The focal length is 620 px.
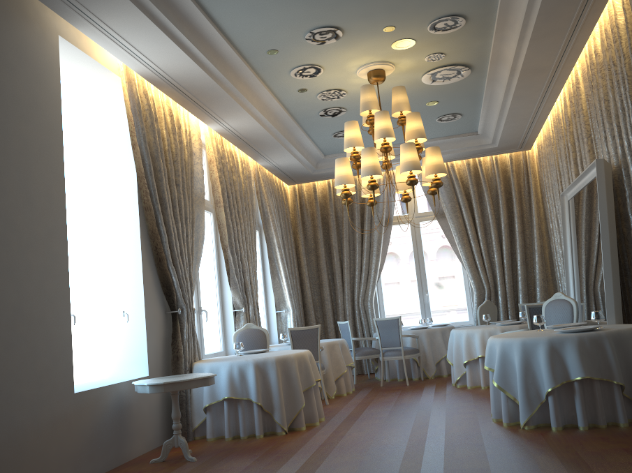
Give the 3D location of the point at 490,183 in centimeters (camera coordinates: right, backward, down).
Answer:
(352, -1256, -106)

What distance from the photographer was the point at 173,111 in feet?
25.8

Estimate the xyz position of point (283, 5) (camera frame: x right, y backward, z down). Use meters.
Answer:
(-0.32, -6.16, -2.31)

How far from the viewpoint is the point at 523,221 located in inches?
486

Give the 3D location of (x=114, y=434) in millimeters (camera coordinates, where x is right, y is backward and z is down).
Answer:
(-1909, -5854, 1879)

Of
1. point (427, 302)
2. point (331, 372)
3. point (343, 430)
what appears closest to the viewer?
point (343, 430)

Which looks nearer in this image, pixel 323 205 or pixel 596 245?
pixel 596 245

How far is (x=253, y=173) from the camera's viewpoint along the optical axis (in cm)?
1105

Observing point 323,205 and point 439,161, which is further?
point 323,205

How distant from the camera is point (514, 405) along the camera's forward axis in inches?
239

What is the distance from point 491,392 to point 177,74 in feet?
15.8

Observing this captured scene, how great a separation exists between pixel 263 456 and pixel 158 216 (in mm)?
2911

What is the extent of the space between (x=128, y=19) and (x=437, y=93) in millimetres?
5048

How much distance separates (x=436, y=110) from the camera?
32.8ft

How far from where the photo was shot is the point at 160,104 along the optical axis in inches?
299

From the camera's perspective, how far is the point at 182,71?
6.85 metres

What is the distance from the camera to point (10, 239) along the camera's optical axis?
4.76 m

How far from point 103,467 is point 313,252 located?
798cm

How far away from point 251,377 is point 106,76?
3.67 metres

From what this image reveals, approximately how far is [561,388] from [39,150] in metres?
5.11

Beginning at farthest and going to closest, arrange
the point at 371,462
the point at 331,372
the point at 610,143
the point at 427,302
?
the point at 427,302 → the point at 331,372 → the point at 610,143 → the point at 371,462

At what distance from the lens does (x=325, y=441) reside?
6106 mm

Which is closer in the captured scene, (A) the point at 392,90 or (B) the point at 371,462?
(B) the point at 371,462
